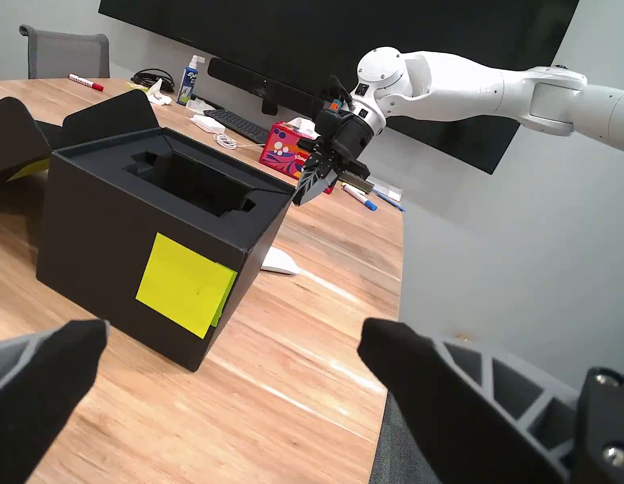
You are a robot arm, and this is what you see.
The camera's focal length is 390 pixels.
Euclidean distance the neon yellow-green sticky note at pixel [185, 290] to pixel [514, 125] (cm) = 129.2
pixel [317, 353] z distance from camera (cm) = 49.8
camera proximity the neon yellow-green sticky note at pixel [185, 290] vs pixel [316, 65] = neon yellow-green sticky note at pixel [185, 290]
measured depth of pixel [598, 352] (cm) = 167.9
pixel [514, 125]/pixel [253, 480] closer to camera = pixel [253, 480]
